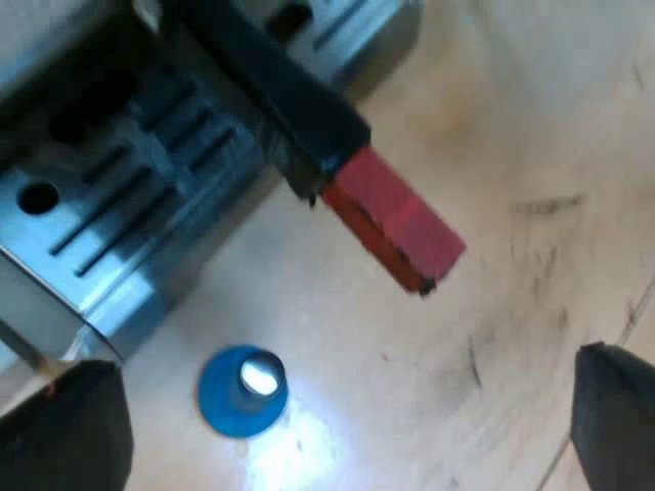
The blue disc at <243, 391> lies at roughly 29 centimetres from the camera.
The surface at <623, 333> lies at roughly 43 centimetres from the camera.
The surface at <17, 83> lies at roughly 32 centimetres from the camera.
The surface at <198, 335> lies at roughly 36 centimetres from the camera.
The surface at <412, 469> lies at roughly 36 centimetres from the camera.
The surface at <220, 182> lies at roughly 33 centimetres from the camera.
